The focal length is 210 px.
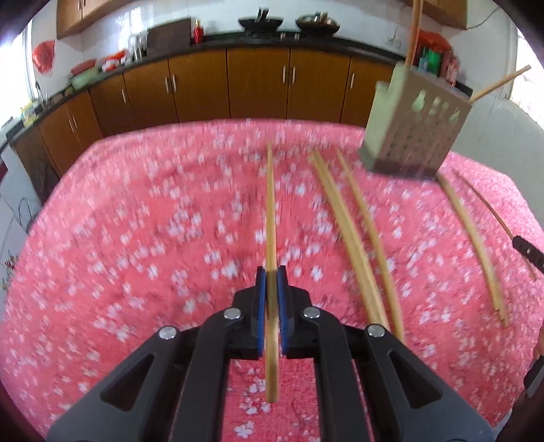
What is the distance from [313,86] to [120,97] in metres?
1.282

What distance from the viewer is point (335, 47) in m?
0.825

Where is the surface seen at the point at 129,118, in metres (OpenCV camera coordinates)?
(-1.002, -0.732, 1.091)

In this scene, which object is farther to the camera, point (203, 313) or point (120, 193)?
point (120, 193)

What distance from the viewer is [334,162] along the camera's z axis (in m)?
0.228

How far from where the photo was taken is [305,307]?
0.082m

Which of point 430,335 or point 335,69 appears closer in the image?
point 430,335

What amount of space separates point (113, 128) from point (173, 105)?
0.562 metres

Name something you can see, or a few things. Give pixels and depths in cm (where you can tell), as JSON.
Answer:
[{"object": "bamboo chopstick", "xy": [271, 211]}, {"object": "beige perforated utensil holder", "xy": [413, 126], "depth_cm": 16.8}, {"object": "pink flowered tablecloth", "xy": [136, 221], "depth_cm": 16.3}]

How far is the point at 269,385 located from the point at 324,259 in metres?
0.094

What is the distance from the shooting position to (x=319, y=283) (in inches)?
5.33

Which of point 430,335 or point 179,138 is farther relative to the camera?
point 179,138

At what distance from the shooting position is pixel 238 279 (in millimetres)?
135

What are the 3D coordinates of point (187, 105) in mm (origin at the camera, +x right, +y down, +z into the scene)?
(-523, -734, 1091)

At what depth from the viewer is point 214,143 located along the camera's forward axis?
24.8 centimetres

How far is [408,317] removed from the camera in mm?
115

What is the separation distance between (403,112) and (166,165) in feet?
0.875

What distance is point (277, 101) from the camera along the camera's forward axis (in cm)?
111.3
